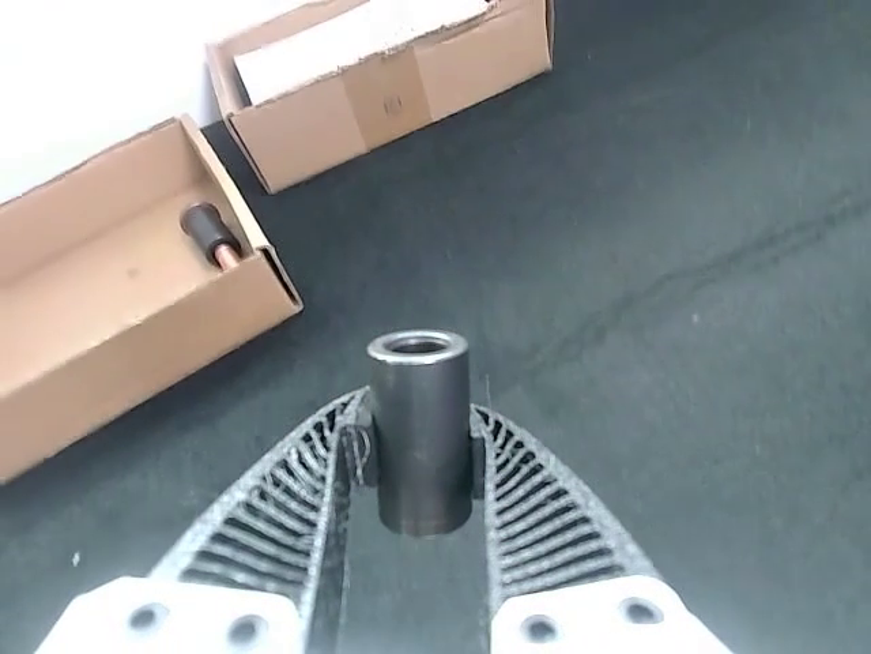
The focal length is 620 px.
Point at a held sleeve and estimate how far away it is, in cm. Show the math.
Pixel: (419, 451)
Edge pixels: (415, 331), (432, 534)
Size in pixels = sqrt((432 - 415)^2 + (534 - 331)^2) = 204 px
Actual size: about 4.1 cm
Depth = focal length * actual size / size in pixels = 620 * 4.1 / 204 = 12.5 cm
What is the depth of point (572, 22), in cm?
42.0
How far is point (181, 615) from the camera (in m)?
0.073
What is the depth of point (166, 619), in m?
0.073
